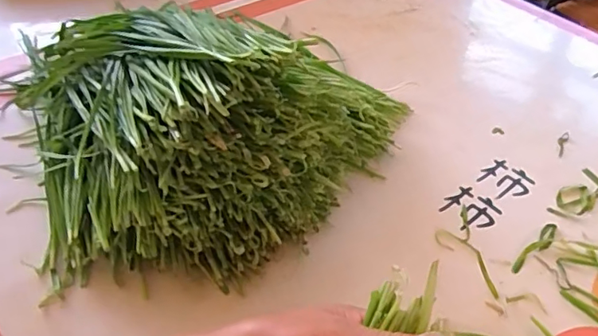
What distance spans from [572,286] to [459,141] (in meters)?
0.186

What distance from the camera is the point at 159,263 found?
416 millimetres

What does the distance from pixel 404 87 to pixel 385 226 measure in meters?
0.195

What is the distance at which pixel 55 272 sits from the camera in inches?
16.32

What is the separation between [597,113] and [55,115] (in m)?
0.575

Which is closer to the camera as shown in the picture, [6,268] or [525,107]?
[6,268]

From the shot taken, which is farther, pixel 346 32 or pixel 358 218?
pixel 346 32

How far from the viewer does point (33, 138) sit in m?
0.524

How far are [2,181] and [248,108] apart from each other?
24.8 centimetres

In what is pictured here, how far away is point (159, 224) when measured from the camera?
0.387 metres

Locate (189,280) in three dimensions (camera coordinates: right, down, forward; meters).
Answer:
(-0.081, 0.085, 0.414)

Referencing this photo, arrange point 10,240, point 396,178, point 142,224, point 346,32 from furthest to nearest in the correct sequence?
point 346,32, point 396,178, point 10,240, point 142,224

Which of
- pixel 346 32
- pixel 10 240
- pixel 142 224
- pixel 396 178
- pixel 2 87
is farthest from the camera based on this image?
pixel 346 32

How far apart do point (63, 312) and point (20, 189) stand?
0.448 ft

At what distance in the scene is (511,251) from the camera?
16.80 inches

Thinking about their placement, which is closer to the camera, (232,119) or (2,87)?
(232,119)

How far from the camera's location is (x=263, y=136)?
1.296ft

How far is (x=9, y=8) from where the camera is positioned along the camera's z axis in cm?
73.1

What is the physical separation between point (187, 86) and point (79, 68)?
0.569 ft

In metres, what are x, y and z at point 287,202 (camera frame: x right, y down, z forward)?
(-0.008, 0.027, 0.413)

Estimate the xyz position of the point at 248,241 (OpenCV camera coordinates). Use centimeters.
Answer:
(-3.7, 5.5, 40.3)

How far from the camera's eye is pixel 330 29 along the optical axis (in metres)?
0.688

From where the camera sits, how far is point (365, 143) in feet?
1.567
